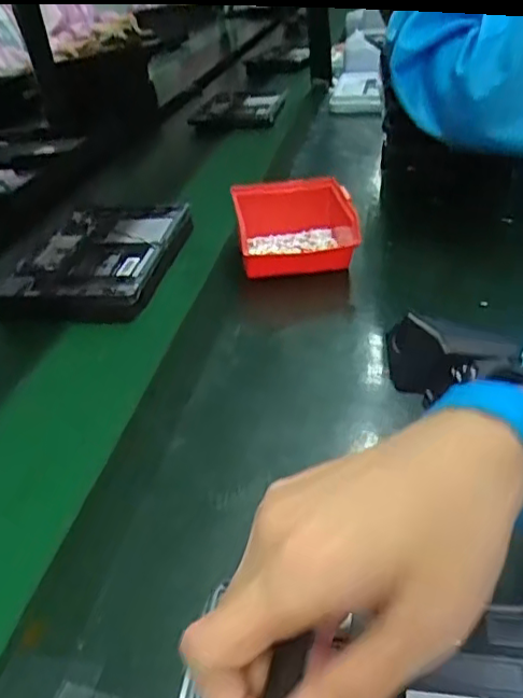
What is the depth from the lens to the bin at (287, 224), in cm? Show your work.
Opposite edges: (237, 233), (359, 221)
True size across the line of sight ≈ 13.7 cm
Apparent size = √((359 - 237)² + (233 - 221)²) = 123 px
Focal length ≈ 650 px
Distance = focal length · true size / apparent size = 650 · 13.7 / 123 = 72.4 cm
